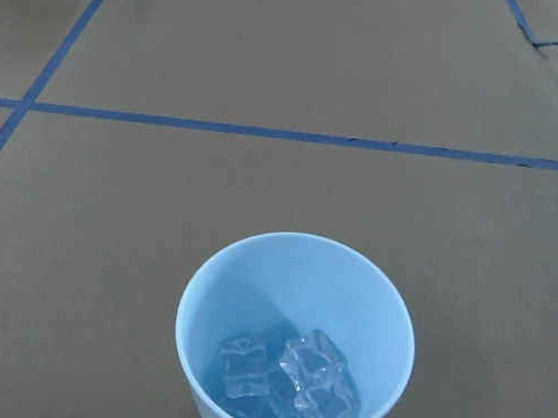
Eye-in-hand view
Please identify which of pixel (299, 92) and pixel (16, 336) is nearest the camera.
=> pixel (16, 336)
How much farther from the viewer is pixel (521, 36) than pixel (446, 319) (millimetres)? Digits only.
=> 220
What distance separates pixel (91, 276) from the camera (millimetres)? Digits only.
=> 273
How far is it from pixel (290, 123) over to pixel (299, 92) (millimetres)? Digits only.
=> 41
